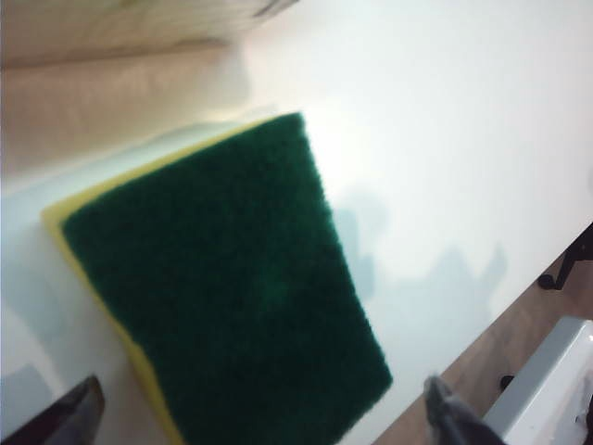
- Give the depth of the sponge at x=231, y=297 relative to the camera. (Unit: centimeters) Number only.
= 11.2
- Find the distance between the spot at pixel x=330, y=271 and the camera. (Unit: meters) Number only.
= 0.133
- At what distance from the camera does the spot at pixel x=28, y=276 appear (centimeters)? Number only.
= 10.7
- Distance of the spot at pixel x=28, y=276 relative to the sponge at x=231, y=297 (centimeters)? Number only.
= 5.1
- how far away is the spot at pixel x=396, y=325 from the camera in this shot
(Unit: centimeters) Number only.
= 19.8
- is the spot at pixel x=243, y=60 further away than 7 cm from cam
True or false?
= true
